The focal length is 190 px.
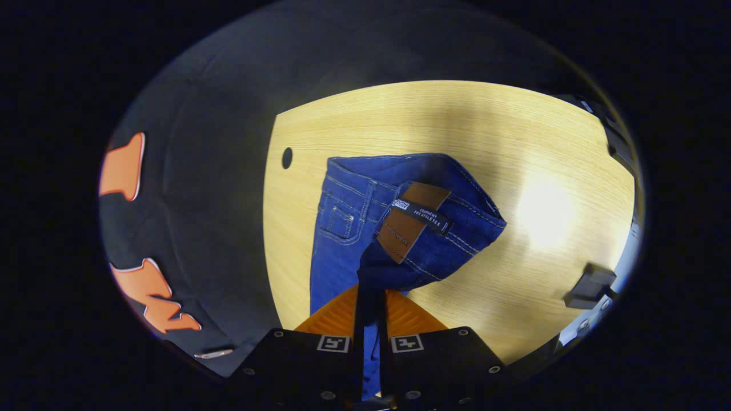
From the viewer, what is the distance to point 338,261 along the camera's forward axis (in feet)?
0.95

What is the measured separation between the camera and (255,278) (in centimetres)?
52.7

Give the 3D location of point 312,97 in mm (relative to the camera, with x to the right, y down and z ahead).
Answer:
(-165, -382, 435)

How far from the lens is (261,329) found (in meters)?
0.57

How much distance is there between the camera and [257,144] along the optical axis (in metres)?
0.41

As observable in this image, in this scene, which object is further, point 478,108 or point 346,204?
point 346,204

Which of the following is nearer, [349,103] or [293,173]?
[349,103]

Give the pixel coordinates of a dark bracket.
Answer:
(591, 285)

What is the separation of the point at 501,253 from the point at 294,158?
0.41 metres

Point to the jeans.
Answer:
(400, 228)

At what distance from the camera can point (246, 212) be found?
44.9 cm

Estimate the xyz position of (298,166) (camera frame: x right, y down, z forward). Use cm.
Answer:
(-14.4, -10.3, 35.6)

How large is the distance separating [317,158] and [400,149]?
0.17 meters

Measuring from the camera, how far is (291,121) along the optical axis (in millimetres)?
369

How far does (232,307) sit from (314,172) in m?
0.64

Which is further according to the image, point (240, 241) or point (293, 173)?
point (240, 241)

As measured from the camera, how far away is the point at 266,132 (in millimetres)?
412

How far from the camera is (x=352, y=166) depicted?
0.840 ft

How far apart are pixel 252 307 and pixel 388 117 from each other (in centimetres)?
82.1
